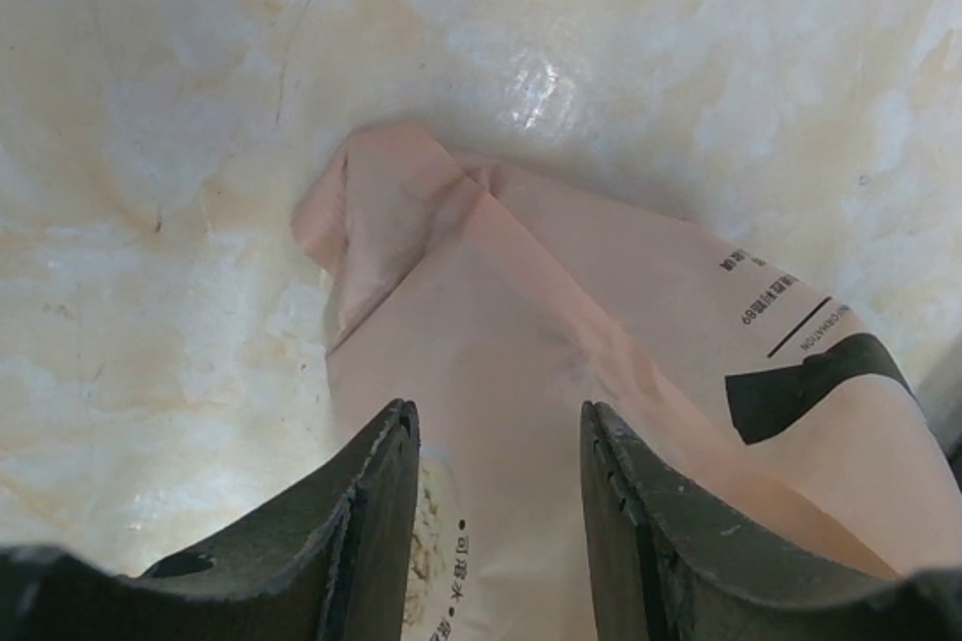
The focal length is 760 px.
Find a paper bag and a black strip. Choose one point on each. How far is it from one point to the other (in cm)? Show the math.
Paper bag: pixel (531, 298), depth ≈ 16.8 cm
Black strip: pixel (774, 395), depth ≈ 16.6 cm
Offset across the image ≈ 5.7 cm
Depth offset = 16.8 − 16.6 = 0.2 cm
Total distance = √(offset across the image² + depth offset²) = √(5.7² + 0.2²) = 5.7 cm
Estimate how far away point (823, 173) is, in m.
0.227
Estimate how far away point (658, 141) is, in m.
0.204
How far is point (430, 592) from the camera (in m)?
0.164
